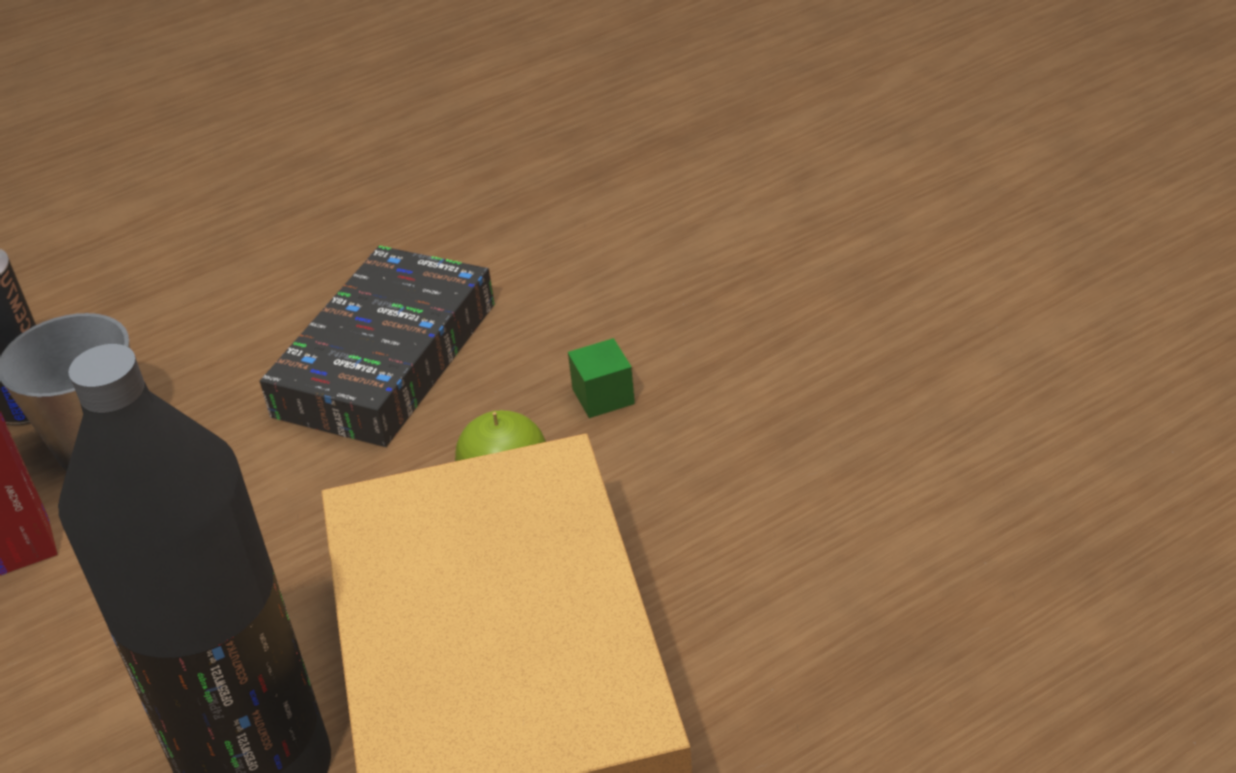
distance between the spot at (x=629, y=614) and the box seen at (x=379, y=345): 36.2 centimeters
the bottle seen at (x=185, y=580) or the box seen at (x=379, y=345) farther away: the box
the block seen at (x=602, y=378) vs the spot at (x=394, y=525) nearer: the spot at (x=394, y=525)
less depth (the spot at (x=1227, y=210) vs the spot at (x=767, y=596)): the spot at (x=767, y=596)
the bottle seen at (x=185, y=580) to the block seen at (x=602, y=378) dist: 41.7 centimeters
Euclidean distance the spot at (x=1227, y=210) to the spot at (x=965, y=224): 21.1 centimeters
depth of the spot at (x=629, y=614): 86.7 centimeters
